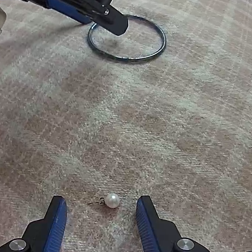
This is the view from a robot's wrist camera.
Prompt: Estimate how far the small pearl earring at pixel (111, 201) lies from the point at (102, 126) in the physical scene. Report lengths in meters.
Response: 0.050 m.

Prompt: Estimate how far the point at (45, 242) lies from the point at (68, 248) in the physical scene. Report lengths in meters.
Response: 0.044 m.

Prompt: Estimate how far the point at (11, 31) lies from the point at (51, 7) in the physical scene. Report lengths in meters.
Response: 0.062 m.

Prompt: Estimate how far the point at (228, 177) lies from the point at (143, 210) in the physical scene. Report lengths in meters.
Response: 0.067 m.

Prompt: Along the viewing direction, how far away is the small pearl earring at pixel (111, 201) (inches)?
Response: 4.7 in.

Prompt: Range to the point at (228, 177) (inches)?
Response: 5.3 in.

